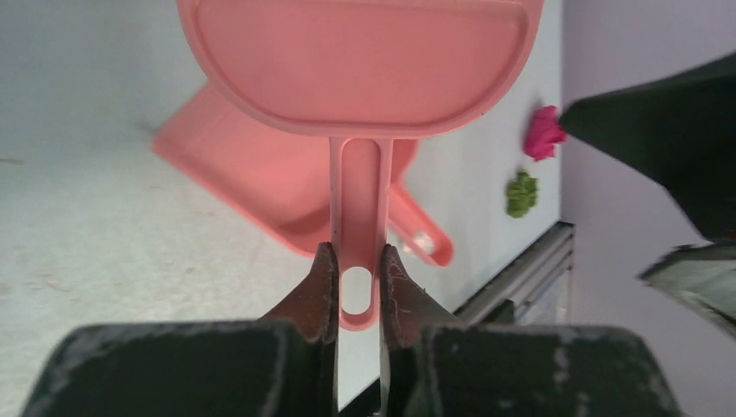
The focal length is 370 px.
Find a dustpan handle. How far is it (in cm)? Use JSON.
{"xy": [358, 155], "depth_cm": 13.4}
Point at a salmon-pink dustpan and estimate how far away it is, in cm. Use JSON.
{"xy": [364, 73], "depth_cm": 12.2}
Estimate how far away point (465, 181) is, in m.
0.38
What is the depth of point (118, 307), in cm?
18.4
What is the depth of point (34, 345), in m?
0.16
